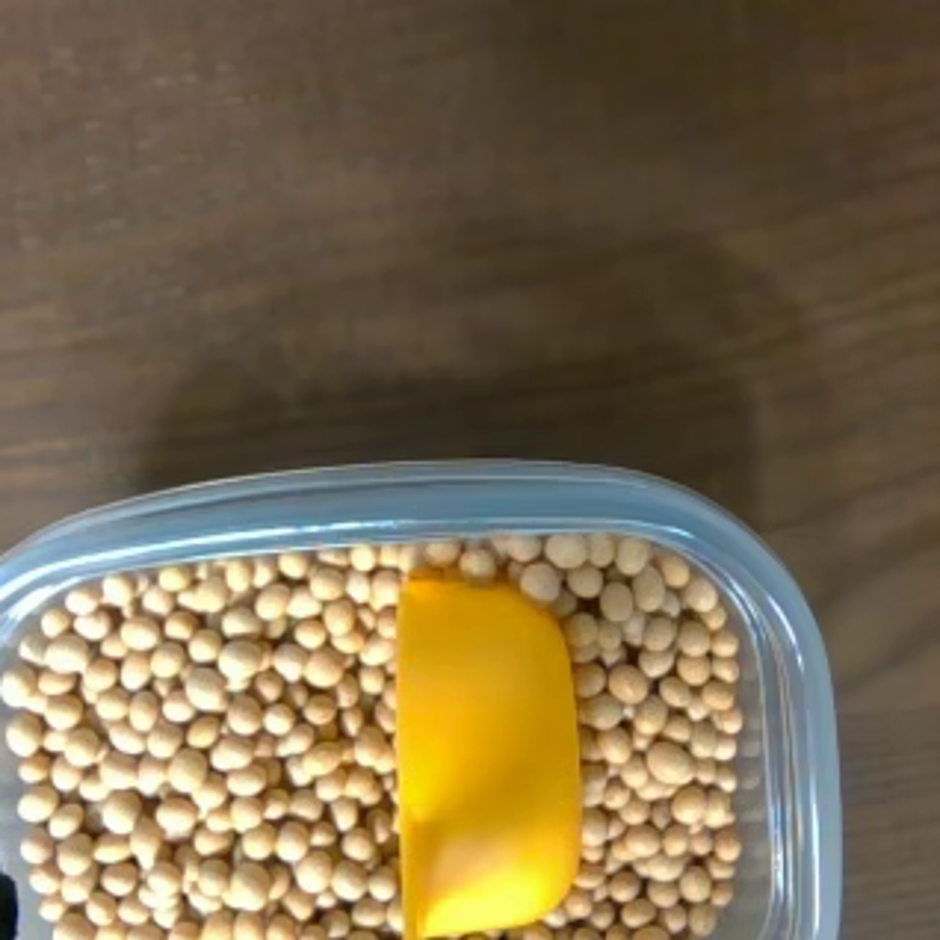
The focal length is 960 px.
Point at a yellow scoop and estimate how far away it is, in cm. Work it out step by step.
Position in the image: (486, 693)
Edges: (400, 820), (577, 820)
Size in the image = 577 - 400 = 177 px
Real size ~ 3.1 cm
Distance from the camera = focal length * real size / size in the image = 960 * 3.1 / 177 = 16.8 cm
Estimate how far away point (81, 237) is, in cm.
22.4
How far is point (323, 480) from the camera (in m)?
0.165
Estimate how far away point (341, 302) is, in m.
0.225
